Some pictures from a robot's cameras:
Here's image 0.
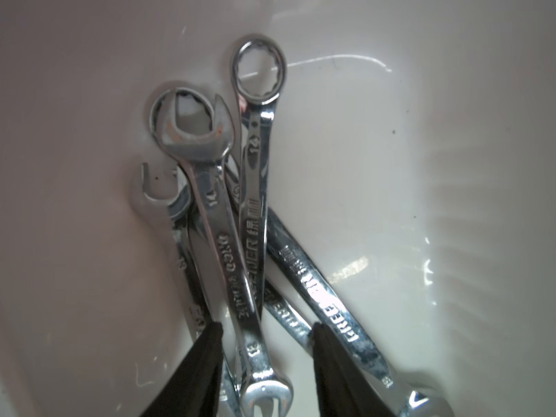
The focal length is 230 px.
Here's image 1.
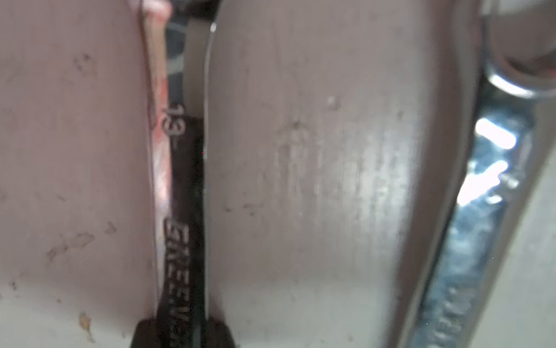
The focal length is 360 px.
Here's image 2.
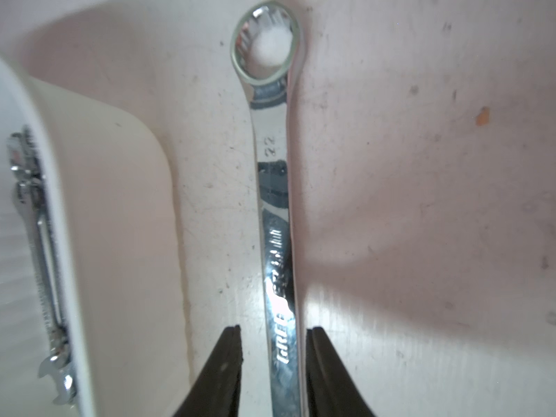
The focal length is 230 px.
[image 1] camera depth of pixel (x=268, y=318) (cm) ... 9.6
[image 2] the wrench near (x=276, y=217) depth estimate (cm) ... 11.6
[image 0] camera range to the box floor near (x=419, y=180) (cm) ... 11.9
